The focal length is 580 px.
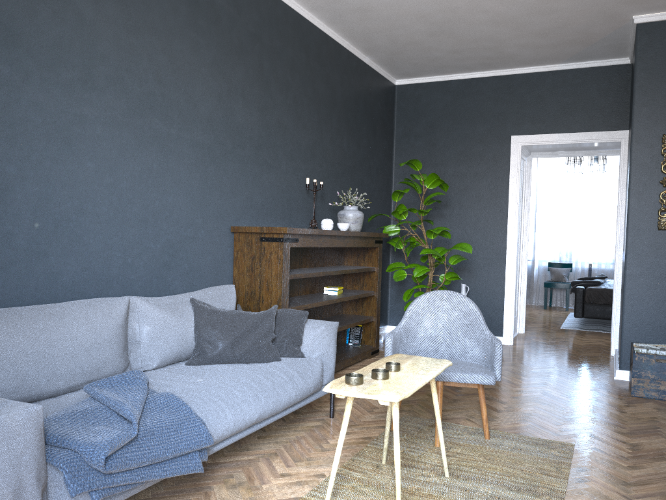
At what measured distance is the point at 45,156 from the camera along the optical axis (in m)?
2.70

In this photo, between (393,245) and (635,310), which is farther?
(393,245)

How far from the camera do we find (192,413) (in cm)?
229

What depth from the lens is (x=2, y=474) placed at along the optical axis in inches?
63.0

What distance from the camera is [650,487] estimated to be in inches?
105

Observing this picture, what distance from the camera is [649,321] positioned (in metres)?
4.75

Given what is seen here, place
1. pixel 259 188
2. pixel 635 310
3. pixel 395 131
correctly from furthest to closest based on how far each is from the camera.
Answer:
pixel 395 131
pixel 635 310
pixel 259 188

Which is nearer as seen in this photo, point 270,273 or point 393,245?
point 270,273

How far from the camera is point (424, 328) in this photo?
137 inches

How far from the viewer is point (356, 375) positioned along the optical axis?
2.28 m

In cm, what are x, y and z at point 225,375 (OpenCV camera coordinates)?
(-54, 58, 287)

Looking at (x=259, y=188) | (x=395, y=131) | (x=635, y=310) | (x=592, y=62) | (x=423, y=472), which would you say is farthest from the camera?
(x=395, y=131)

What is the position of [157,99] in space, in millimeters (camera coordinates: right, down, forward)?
(-1013, -920, 3334)

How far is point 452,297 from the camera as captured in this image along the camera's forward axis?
349cm

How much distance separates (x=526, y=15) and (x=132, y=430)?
4457mm

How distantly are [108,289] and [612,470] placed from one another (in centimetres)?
274

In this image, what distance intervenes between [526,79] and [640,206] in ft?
7.03

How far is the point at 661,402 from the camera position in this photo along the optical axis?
13.7 ft

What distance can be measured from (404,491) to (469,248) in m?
3.04

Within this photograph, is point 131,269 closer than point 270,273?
Yes

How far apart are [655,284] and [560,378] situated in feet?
3.57

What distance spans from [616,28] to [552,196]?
5625 millimetres

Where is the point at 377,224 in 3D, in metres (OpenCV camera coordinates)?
(0.50, -0.39, 6.53)
